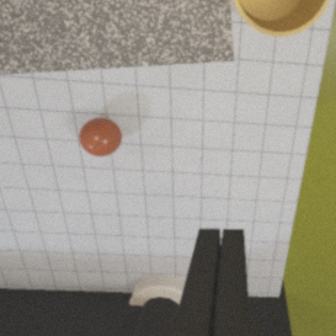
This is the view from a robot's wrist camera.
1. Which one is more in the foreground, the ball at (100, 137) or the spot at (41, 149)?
The ball at (100, 137) is the nearer one.
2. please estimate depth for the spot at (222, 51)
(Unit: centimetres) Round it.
It's roughly 29 centimetres from the lens.
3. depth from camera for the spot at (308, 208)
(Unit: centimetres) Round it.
Looks like 120 centimetres.
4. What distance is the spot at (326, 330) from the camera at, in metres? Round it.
Around 1.57 metres.
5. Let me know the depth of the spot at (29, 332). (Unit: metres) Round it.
Around 0.46 metres.
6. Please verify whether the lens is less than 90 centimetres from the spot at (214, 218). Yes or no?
Yes
